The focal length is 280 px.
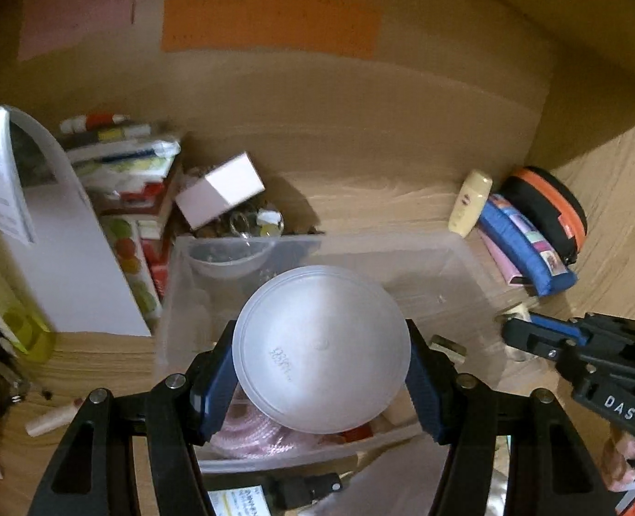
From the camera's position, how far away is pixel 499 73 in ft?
0.853

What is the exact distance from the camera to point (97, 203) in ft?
0.458

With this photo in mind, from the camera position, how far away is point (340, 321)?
0.320ft

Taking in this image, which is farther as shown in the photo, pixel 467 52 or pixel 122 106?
pixel 467 52

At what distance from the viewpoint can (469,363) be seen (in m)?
0.233

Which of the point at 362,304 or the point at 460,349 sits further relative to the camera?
the point at 460,349

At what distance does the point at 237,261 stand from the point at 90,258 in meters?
0.119

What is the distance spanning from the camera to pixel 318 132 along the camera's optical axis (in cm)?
28.0

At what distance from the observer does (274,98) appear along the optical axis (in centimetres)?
24.3

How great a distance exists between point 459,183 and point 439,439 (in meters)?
0.396

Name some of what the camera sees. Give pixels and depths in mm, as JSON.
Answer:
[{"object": "round frosted plastic lid", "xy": [321, 352], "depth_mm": 92}]

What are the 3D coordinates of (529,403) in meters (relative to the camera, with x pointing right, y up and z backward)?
(0.065, -0.046, -0.061)

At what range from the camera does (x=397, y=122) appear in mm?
291

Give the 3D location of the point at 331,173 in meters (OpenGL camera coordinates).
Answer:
(0.016, 0.097, -0.317)

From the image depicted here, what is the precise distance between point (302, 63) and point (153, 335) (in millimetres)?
286

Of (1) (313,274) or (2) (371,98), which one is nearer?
(1) (313,274)

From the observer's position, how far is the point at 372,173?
1.088ft

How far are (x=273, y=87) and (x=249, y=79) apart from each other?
2.5cm
